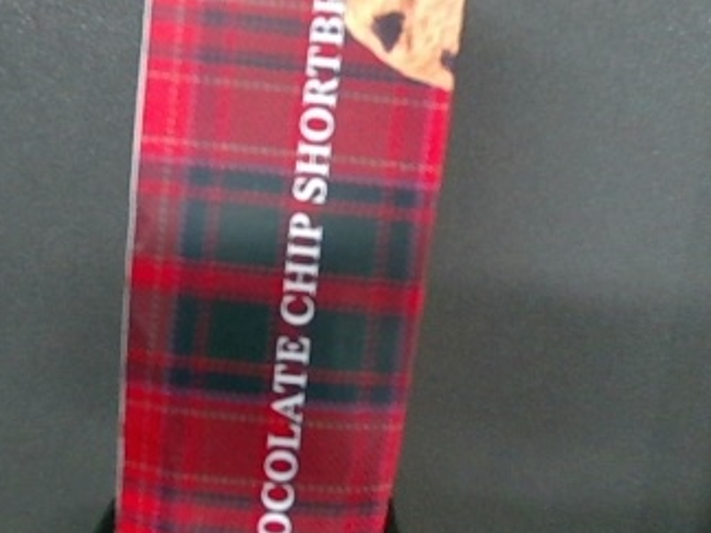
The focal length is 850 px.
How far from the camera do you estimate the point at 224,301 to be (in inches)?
4.29

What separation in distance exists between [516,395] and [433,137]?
0.107 meters

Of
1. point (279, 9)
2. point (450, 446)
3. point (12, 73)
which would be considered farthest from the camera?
point (450, 446)

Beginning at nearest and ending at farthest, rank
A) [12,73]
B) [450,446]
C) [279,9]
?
1. [279,9]
2. [12,73]
3. [450,446]

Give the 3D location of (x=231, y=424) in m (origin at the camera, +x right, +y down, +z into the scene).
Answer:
(-0.016, 0.021, 0.111)

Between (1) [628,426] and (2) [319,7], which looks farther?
(1) [628,426]

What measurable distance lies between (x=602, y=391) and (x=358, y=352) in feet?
0.359

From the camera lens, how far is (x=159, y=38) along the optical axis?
0.104 m

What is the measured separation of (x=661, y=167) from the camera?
196mm

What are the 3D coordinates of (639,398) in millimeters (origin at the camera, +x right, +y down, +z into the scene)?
(67, 31, 205)

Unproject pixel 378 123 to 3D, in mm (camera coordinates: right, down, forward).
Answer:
(3, -18, 108)

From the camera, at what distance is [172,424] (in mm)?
110

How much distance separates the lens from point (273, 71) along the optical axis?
0.105m

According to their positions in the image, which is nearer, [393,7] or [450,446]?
[393,7]

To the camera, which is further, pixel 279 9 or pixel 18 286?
pixel 18 286

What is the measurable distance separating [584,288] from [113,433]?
0.113 meters

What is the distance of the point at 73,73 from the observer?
178mm

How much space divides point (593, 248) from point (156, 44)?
0.125 m

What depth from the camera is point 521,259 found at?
19.7cm

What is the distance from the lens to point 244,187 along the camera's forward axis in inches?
4.22

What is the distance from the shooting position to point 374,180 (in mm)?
109

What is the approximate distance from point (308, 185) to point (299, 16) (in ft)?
0.069

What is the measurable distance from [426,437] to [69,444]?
82mm
